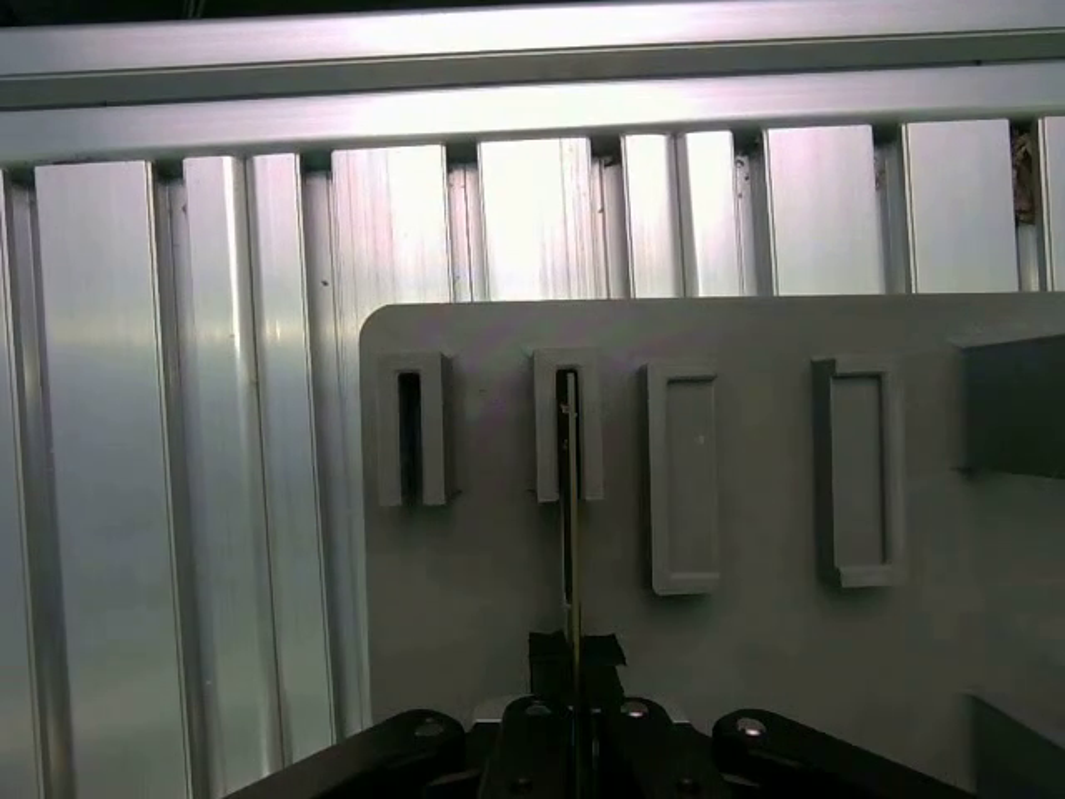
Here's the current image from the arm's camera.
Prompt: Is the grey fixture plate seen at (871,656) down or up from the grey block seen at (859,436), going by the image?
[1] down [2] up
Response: 1

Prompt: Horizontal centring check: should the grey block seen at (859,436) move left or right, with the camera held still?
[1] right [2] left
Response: 2

